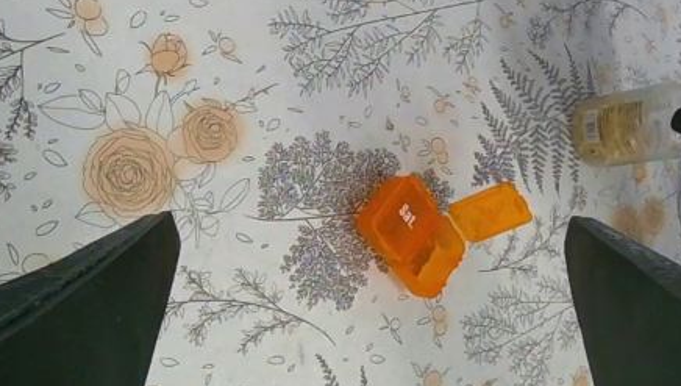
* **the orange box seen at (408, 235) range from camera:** 0.343 m
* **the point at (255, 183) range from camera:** 0.323 m
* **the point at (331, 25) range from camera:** 0.355 m
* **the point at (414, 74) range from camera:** 0.387 m
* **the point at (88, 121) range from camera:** 0.282 m
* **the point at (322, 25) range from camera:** 0.352 m
